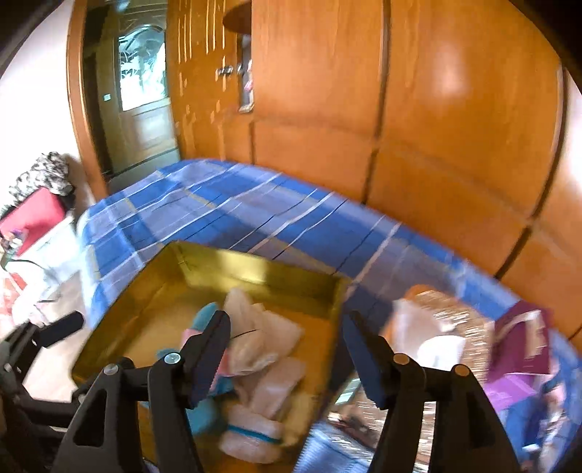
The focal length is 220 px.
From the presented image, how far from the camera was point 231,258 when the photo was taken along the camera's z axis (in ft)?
1.026

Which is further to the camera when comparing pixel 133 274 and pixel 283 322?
pixel 133 274

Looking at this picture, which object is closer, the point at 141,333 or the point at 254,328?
the point at 254,328

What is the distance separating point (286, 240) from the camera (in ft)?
1.312

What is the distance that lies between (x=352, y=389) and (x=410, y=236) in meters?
0.372

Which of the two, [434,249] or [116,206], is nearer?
[434,249]

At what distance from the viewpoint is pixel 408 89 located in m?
0.288

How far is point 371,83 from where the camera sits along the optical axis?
32.7 centimetres

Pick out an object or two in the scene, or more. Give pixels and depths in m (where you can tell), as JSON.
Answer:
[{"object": "gold tray", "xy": [138, 313], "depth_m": 0.276}, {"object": "red bag", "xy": [33, 218]}, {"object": "purple packet", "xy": [520, 346]}, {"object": "white gauze roll", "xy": [262, 328], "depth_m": 0.230}, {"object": "blue band", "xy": [255, 429]}]

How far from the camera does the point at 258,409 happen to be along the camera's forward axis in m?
0.164

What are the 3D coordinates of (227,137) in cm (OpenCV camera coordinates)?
(-20.8, -42.0, 70.5)

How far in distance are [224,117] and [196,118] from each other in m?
0.863

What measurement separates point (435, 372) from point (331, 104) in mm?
519

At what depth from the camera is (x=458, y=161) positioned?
0.300 metres

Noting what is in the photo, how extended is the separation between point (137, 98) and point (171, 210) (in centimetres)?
334.3

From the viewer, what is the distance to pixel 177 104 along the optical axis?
52.83 inches

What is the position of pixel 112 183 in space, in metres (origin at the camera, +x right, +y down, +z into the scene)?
(-2.417, -1.001, 2.312)

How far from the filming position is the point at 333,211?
1.545 feet
